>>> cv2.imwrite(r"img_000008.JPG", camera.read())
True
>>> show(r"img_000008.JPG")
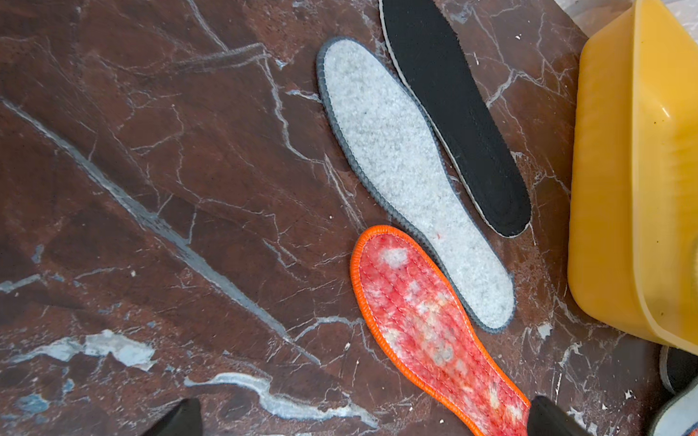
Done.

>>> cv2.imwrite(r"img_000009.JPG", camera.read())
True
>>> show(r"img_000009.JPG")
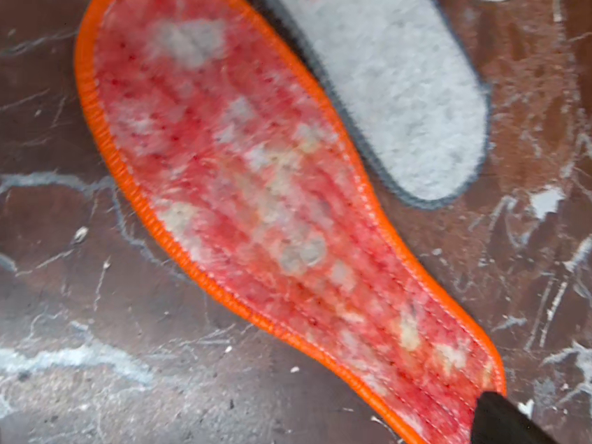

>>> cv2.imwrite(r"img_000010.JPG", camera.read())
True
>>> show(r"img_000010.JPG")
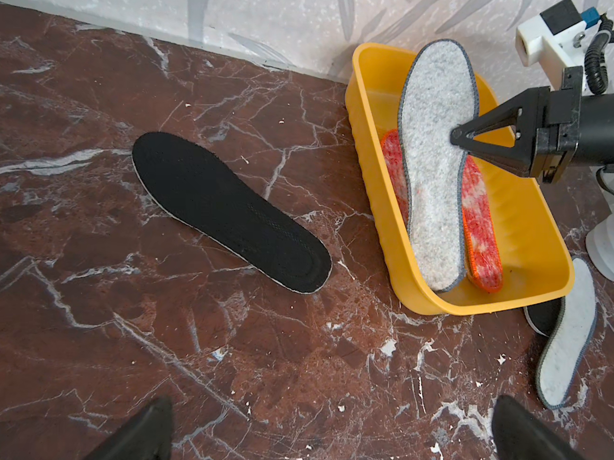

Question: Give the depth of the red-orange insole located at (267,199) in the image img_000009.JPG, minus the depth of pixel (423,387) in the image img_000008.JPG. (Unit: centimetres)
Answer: -6.2

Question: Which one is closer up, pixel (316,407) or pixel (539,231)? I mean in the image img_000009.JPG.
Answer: pixel (316,407)

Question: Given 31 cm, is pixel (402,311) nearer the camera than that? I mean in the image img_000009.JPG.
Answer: yep

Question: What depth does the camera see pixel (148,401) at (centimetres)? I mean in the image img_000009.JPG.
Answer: 17.0

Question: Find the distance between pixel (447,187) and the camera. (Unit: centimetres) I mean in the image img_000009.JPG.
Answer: 20.2

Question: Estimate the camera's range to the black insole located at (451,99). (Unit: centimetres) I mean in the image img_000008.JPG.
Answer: 28.6

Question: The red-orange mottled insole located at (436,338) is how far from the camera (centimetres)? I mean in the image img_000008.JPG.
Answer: 24.1

